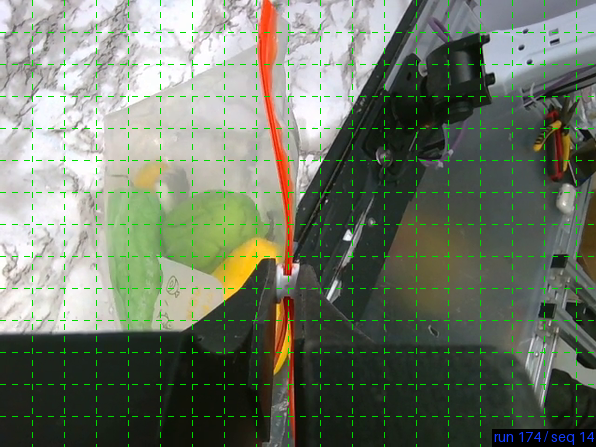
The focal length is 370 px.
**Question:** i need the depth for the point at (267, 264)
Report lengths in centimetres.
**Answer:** about 13.8 centimetres

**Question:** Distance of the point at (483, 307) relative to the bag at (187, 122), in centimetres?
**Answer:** about 54.6 centimetres

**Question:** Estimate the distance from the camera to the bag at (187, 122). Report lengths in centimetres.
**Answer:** about 37.5 centimetres

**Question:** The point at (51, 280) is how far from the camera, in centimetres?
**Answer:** about 31.9 centimetres

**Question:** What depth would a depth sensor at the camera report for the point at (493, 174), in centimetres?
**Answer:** about 65.5 centimetres

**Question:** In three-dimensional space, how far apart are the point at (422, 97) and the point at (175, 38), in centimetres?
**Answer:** about 31.5 centimetres

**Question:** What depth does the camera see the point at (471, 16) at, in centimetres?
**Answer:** about 66.4 centimetres

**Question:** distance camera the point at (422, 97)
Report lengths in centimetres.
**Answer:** about 48.6 centimetres

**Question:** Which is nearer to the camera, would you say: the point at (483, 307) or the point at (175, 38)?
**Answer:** the point at (175, 38)

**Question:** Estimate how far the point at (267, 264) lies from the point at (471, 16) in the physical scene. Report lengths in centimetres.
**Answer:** about 73.9 centimetres

